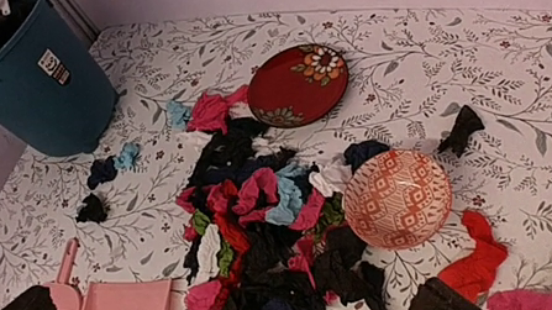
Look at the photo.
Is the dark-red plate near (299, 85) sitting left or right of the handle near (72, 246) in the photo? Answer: Right.
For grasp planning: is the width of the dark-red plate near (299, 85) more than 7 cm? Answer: Yes.
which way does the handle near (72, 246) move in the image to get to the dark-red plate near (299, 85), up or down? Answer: Up.
